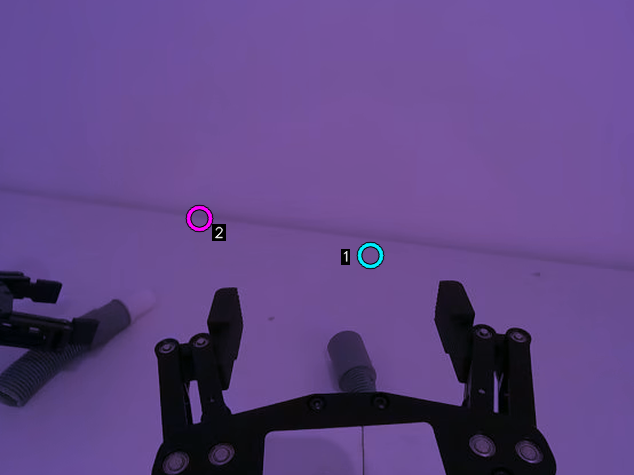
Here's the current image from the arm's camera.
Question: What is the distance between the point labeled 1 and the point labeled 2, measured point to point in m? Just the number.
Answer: 0.199

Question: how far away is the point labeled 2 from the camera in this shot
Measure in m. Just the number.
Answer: 0.513

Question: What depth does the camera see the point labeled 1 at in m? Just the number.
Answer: 0.457

